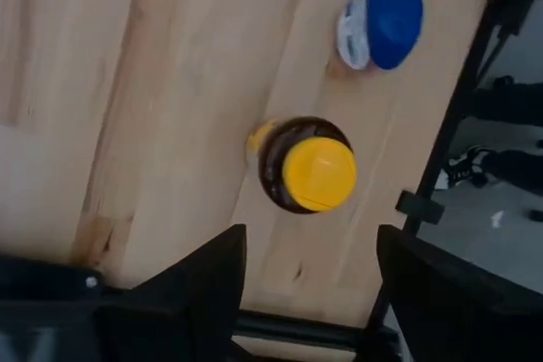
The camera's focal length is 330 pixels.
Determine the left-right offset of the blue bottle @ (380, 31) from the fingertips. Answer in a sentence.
With respect to the gripper tips, the lateral displacement of the blue bottle @ (380, 31) is 60 millimeters right.
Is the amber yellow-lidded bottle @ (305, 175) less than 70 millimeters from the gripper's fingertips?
no
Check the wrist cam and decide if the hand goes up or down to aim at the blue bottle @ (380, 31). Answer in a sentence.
In image space, the end effector points at the blue bottle @ (380, 31) after moving up.
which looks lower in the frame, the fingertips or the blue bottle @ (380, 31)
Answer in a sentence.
In the frame, the fingertips appear lower than the blue bottle @ (380, 31).
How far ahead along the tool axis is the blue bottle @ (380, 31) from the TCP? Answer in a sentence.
Looking down the gripper's axis, the fingertips are behind the blue bottle @ (380, 31) by 173 millimeters.
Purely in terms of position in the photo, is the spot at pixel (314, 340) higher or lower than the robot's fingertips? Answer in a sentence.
The spot at pixel (314, 340) is lower in the photo.
